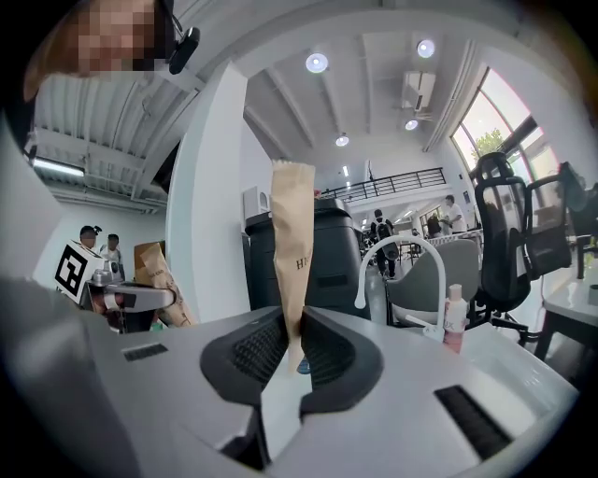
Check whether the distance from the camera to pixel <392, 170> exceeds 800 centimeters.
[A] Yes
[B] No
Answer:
[B] No
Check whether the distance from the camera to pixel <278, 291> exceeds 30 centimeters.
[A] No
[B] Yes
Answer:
[B] Yes
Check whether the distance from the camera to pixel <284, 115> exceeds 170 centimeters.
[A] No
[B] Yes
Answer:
[B] Yes
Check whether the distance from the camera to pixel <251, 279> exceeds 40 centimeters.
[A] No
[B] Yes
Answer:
[B] Yes
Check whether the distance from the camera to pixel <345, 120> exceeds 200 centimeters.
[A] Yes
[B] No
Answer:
[A] Yes
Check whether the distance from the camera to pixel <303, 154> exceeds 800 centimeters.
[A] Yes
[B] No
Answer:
[B] No
